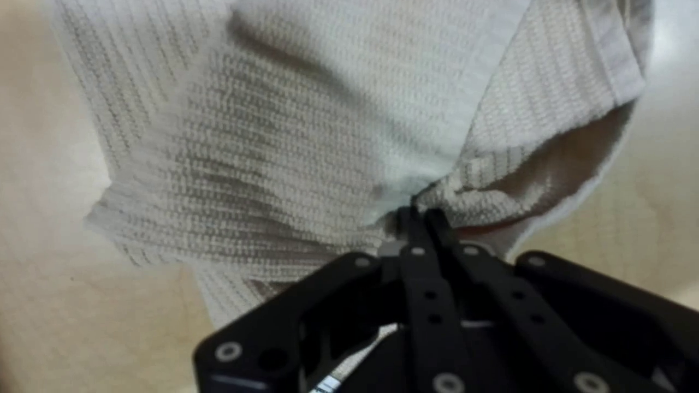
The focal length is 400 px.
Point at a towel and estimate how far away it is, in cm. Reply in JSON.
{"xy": [297, 113], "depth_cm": 15.3}
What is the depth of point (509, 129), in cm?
15.9
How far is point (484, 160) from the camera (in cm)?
16.6
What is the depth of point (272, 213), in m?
0.156
